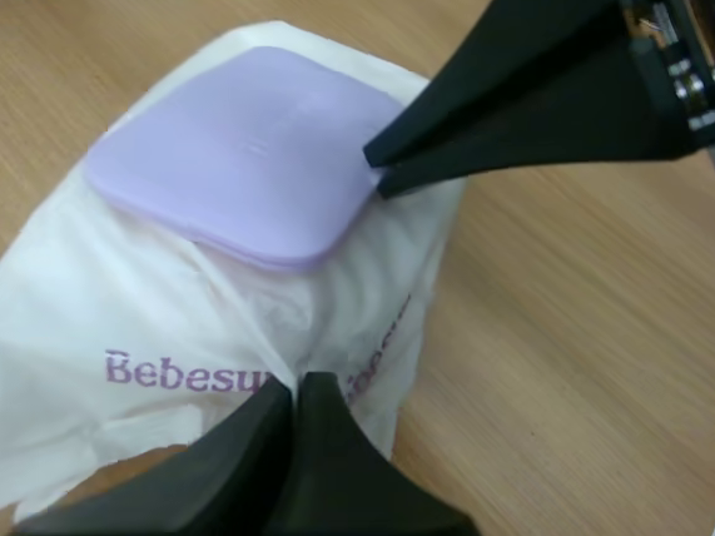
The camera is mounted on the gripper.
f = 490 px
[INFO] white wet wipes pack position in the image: [99, 335]
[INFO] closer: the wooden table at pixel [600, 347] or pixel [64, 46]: the wooden table at pixel [600, 347]
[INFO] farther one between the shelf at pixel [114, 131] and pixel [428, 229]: no shelf visible
